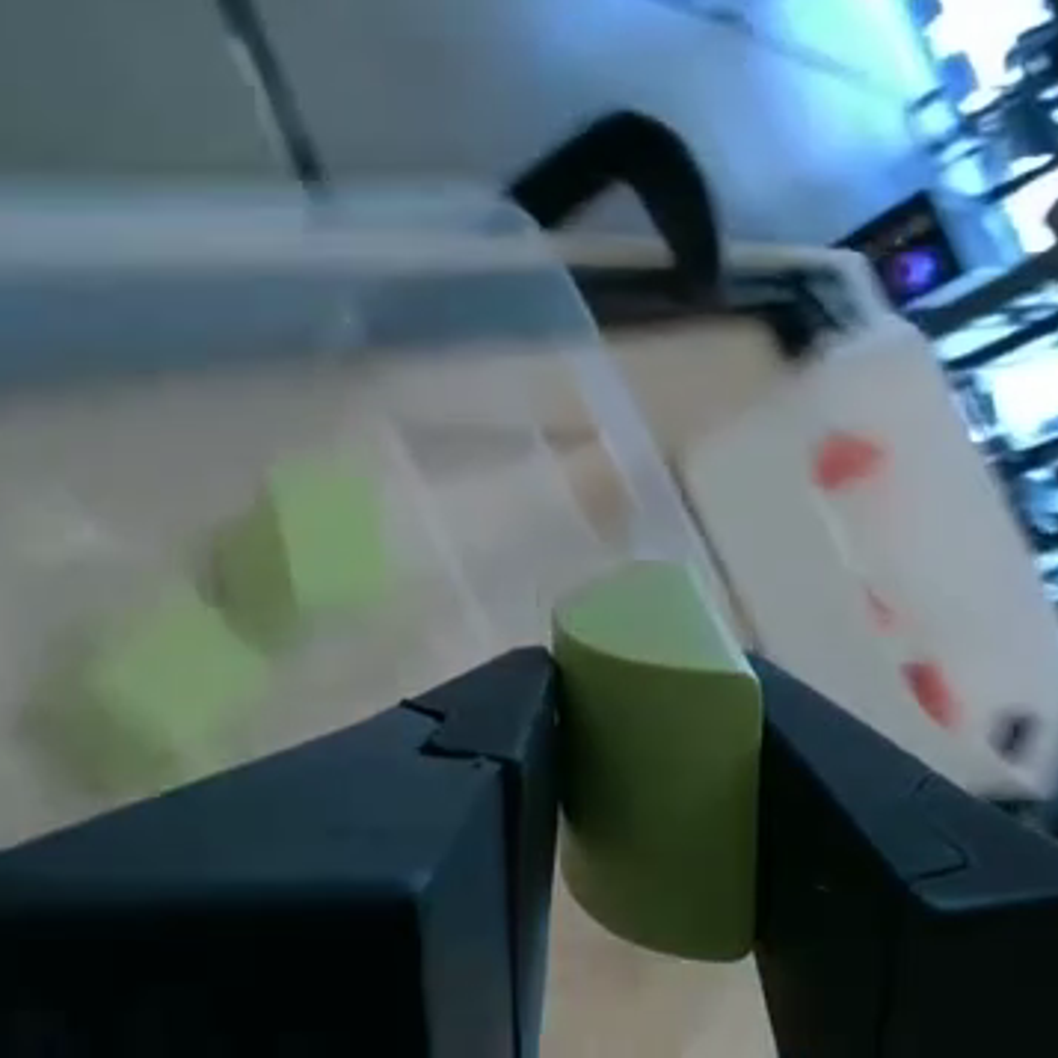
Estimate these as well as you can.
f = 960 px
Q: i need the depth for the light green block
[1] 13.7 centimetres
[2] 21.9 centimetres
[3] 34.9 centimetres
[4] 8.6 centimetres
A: [4]
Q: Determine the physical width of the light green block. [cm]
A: 1.8 centimetres
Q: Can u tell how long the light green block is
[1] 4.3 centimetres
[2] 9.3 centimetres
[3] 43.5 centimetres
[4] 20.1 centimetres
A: [1]
